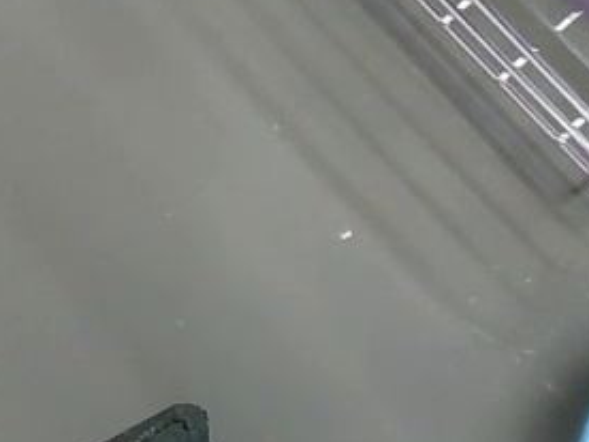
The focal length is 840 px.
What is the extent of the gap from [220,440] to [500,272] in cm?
11.9

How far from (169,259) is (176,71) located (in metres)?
0.072

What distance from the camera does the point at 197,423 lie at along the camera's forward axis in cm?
14.8

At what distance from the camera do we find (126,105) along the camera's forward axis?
332 millimetres

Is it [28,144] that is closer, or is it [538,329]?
[538,329]

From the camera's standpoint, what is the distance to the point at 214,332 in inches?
12.14

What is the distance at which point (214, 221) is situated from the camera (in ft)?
1.044

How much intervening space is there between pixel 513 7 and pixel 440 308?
0.124 meters

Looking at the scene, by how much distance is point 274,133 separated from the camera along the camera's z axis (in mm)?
325

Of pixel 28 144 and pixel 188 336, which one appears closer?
pixel 188 336

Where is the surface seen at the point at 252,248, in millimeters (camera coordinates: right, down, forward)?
(-14, 11, 315)

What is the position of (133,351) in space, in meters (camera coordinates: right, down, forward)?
(-0.057, 0.047, 0.309)

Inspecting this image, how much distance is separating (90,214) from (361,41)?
0.395 ft

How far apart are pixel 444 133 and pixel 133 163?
0.116 metres

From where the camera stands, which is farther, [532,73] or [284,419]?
[532,73]

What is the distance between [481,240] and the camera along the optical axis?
1.013ft

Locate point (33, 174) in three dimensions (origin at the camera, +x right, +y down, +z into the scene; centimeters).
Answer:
(-9.3, -1.6, 32.8)

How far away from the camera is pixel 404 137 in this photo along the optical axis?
0.320m

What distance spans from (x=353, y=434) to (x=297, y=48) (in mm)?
148

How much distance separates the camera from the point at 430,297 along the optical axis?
305 millimetres

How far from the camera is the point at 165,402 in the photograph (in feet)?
0.996
